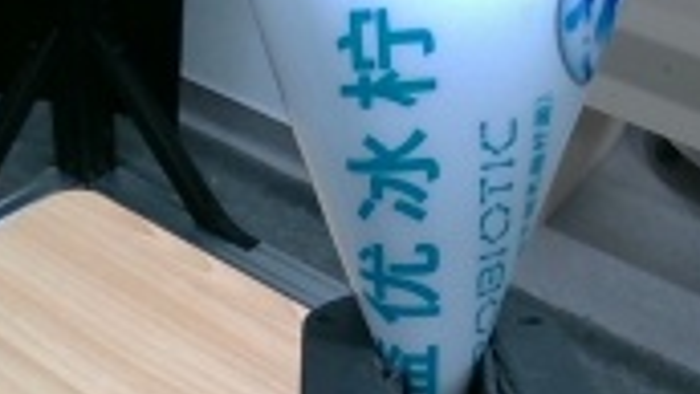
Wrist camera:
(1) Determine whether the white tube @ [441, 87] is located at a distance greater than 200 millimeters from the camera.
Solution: No
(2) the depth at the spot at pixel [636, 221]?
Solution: That's 1719 millimeters.
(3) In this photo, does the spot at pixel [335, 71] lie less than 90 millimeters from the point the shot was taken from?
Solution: Yes
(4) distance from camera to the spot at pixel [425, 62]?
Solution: It's 69 millimeters away.
